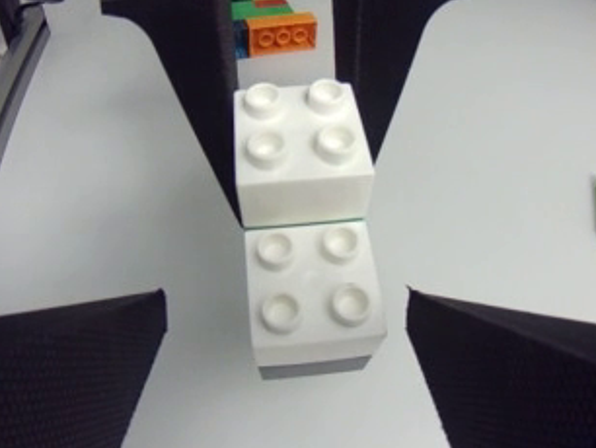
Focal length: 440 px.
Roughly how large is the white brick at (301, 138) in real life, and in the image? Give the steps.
True size ≈ 3.5 cm
Endpoints: (298, 87), (308, 221)
Size in pixels = √((308 - 298)² + (221 - 87)²) = 134 px
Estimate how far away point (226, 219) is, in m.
0.272
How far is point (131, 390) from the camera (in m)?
0.085
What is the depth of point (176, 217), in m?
0.272
